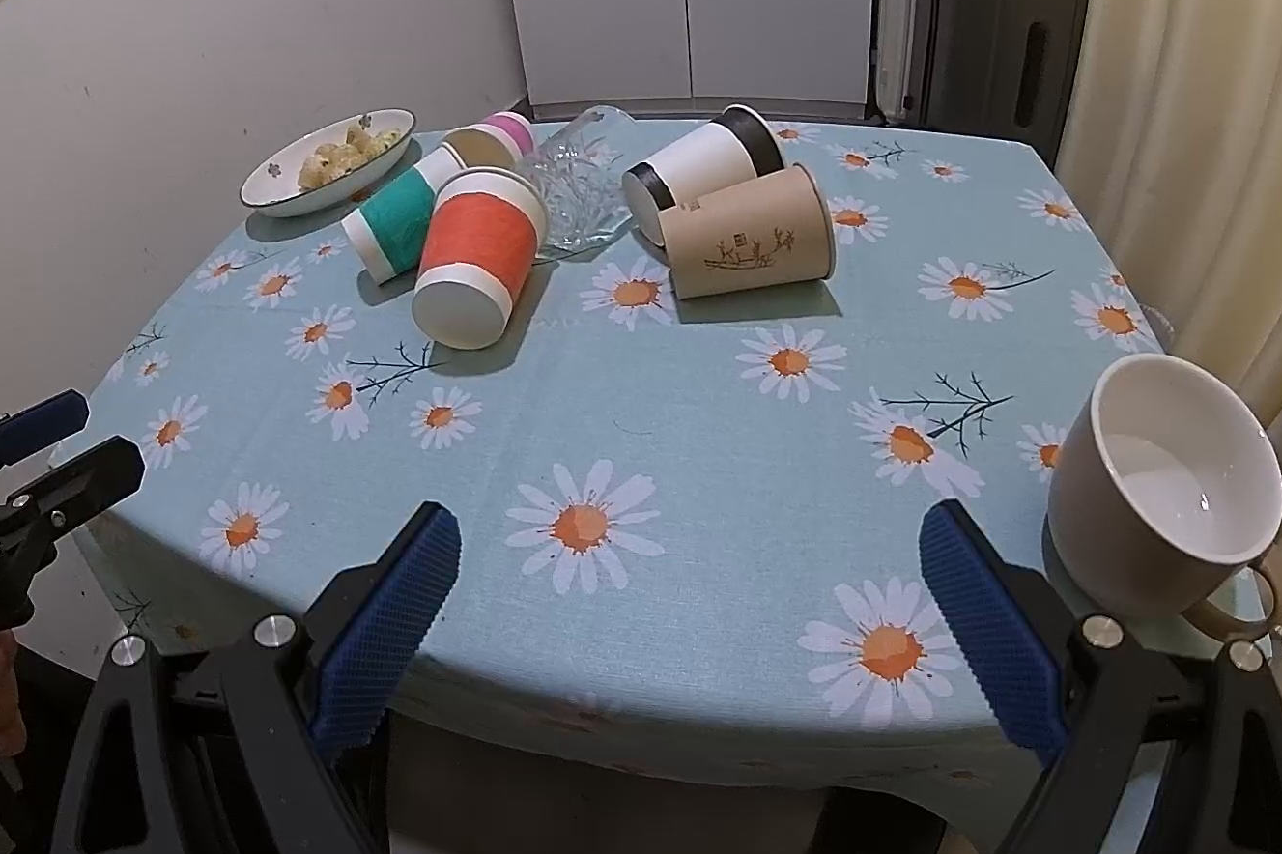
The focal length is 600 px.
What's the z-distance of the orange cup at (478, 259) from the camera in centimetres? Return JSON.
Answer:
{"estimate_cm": 29.5}
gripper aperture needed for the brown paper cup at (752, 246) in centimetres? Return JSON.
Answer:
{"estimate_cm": 5.7}
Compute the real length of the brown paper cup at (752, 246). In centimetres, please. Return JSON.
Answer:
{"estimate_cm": 8.8}
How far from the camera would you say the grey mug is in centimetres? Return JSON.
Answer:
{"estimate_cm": 19.8}
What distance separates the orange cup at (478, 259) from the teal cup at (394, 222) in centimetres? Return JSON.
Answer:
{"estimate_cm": 10.3}
